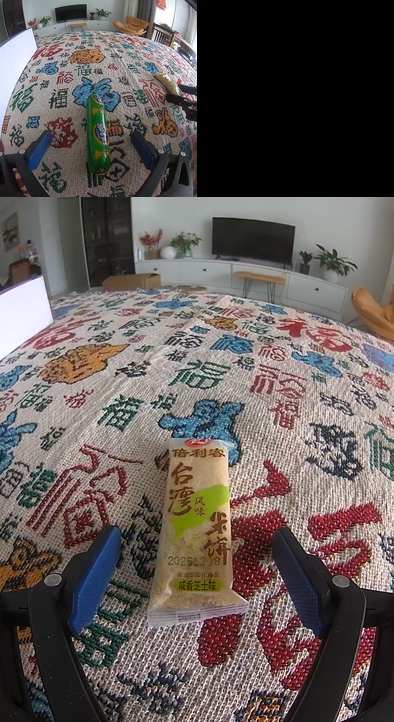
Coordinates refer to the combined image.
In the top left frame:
Based on this photo, what's the distance between the packet seen at (165, 80) and the green sausage stick seen at (97, 129)? -> ~19.0 centimeters
When you look at this photo, can you tell me which of the two, the packet seen at (165, 80) or the green sausage stick seen at (97, 129), is positioned farther away from the camera that took it? -> the packet
Guess how far the patterned tablecloth seen at (90, 60) is from the lens. -> ~21.0 centimeters
